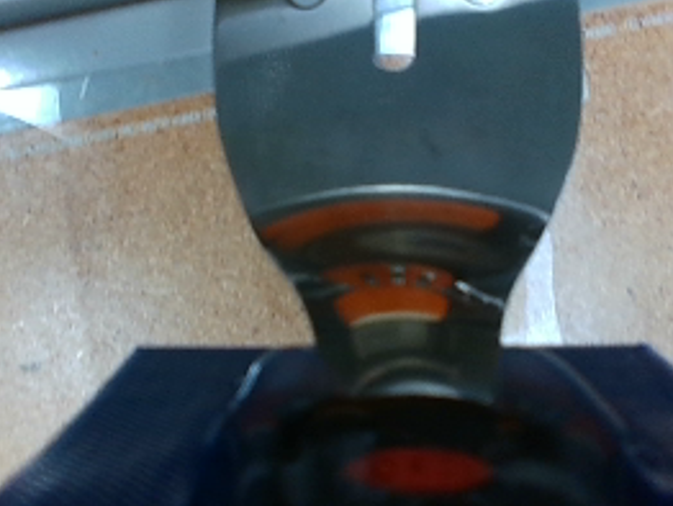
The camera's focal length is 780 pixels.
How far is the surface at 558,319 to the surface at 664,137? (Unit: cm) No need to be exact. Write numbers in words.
Seven centimetres.
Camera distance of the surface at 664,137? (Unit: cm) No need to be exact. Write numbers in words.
Twenty-six centimetres.
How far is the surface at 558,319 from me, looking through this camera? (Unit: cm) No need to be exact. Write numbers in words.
Twenty-six centimetres.
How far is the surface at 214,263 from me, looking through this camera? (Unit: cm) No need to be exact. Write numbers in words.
Twenty-six centimetres.
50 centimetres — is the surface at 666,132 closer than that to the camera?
Yes.
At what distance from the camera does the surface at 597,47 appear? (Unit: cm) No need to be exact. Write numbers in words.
Twenty-six centimetres.
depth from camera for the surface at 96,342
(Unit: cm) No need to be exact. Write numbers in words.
Twenty-six centimetres.
